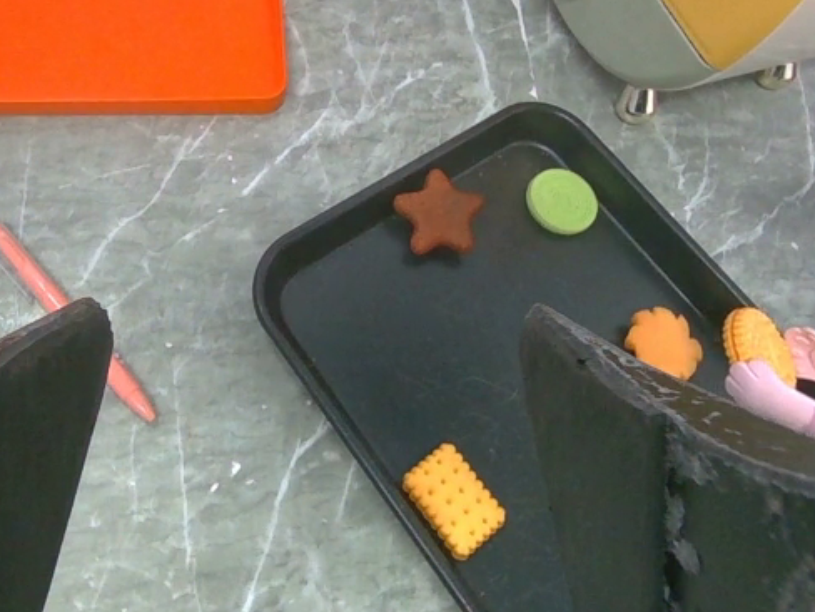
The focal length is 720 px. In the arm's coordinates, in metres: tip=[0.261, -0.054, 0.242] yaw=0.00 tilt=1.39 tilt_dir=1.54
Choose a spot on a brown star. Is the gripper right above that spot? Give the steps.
Brown star: at (438, 208)
Going straight down, the gripper lands at: (250, 491)
Offset right in the picture ≈ 0.097 m
Offset up in the picture ≈ 0.154 m
Picture right, in the arm's axes = (cos(yaw), sin(yaw)) = (cos(0.00), sin(0.00)) = (1.000, 0.000)
Picture up, in the arm's axes = (-sin(yaw), cos(yaw)) = (0.000, 1.000)
Move = offset right · picture right + offset up · picture up = 0.097 · (1.000, 0.000) + 0.154 · (0.000, 1.000) = (0.097, 0.154) m
New position = tip + move = (0.261, -0.054) + (0.097, 0.154) = (0.358, 0.100) m
Distance to move = √(0.097² + 0.154²) = 0.182 m
Lined up (within 0.02 m)? 0.182 ≥ 0.02, so no
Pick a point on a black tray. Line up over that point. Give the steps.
Black tray: at (393, 323)
Going straight down, the gripper lands at: (250, 491)
Offset right in the picture ≈ 0.073 m
Offset up in the picture ≈ 0.091 m
Picture right, in the arm's axes = (cos(yaw), sin(yaw)) = (cos(0.00), sin(0.00)) = (1.000, 0.000)
Picture up, in the arm's axes = (-sin(yaw), cos(yaw)) = (0.000, 1.000)
Move = offset right · picture right + offset up · picture up = 0.073 · (1.000, 0.000) + 0.091 · (0.000, 1.000) = (0.073, 0.091) m
New position = tip + move = (0.261, -0.054) + (0.073, 0.091) = (0.334, 0.037) m
Distance to move = √(0.073² + 0.091²) = 0.117 m
Already lined up (within 0.02 m)? 0.117 ≥ 0.02, so no
